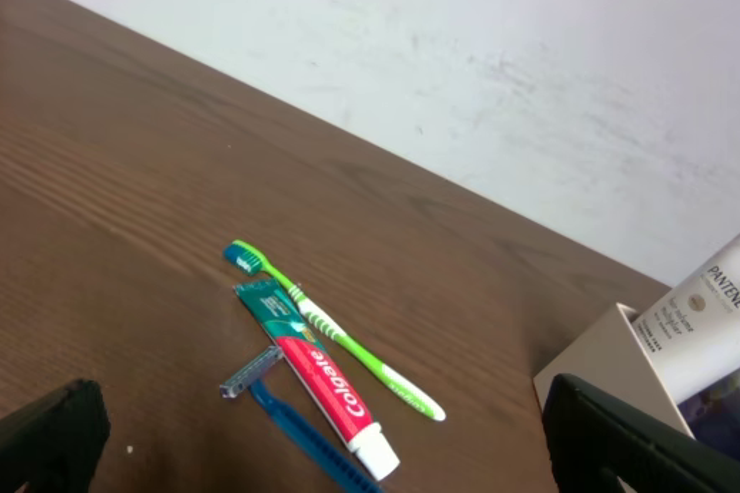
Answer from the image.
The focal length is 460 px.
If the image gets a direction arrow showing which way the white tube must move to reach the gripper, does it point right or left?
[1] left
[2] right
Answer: [1]
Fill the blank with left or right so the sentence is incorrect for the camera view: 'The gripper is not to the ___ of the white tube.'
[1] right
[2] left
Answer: [2]
